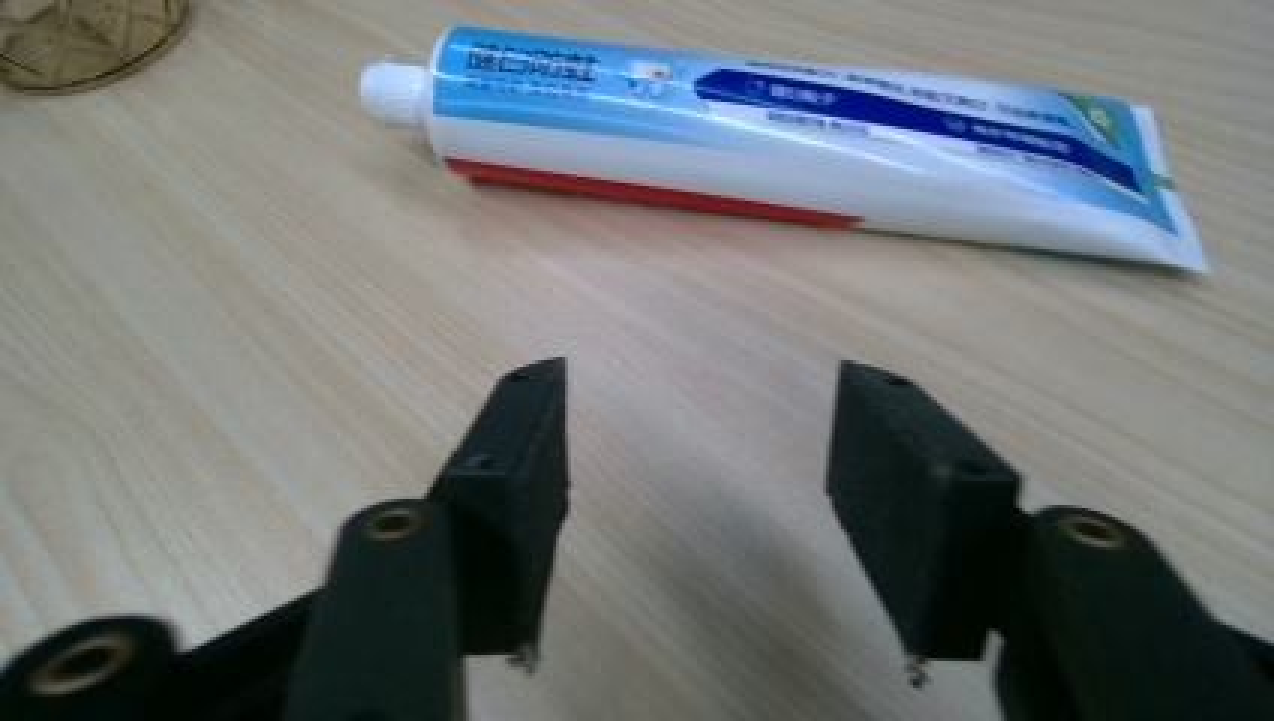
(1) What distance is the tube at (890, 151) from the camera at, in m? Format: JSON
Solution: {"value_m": 0.149}
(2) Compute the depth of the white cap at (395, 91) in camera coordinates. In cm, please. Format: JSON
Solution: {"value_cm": 17.1}
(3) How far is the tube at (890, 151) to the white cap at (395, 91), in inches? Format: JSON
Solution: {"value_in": 5.0}
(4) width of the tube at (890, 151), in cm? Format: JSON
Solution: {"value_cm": 3.7}
